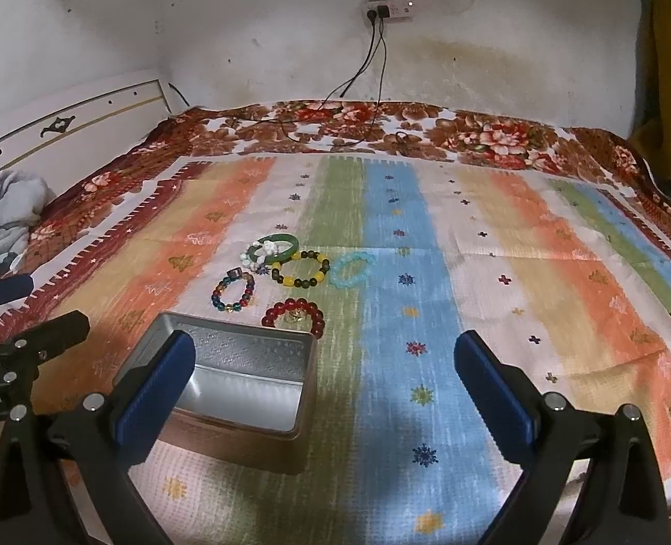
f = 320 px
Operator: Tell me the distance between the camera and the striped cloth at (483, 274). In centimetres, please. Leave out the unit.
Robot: 40.9
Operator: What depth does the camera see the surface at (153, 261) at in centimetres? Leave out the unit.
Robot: 42.8
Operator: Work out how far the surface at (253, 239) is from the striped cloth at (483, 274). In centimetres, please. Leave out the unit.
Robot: 34.2
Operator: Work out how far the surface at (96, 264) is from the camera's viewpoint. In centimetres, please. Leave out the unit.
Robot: 41.1
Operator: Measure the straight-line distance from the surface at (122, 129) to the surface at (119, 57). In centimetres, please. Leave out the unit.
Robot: 32.2
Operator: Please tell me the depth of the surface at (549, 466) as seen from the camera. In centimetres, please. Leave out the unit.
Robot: 4.8
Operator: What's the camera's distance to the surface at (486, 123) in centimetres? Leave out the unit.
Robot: 90.4
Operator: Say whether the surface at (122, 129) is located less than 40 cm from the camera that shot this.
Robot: no
